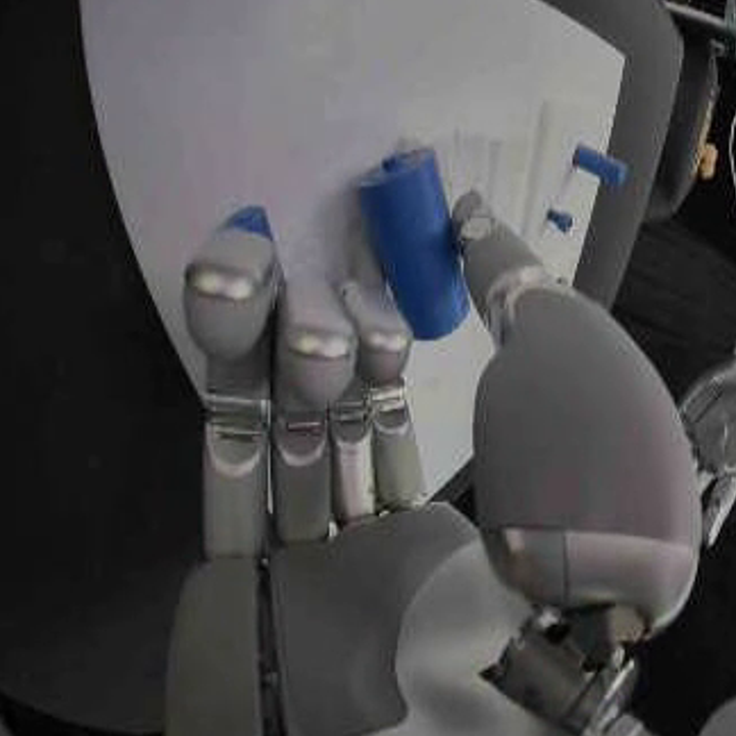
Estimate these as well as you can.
**Question:** How far away from the viewer does the spot at <600, 191> sit?
1) 151 mm
2) 256 mm
**Answer:** 2

**Question:** what depth is the spot at <210, 126> at
1) 166 mm
2) 79 mm
**Answer:** 2

**Question:** In this picture, how far from the camera is the spot at <621, 48>?
1) 41 mm
2) 63 mm
3) 97 mm
4) 151 mm
**Answer:** 4

**Question:** Work out how much farther the spot at <634, 146> lies from the camera than the spot at <276, 71> does.
1) 71 mm
2) 289 mm
3) 114 mm
4) 181 mm
**Answer:** 4

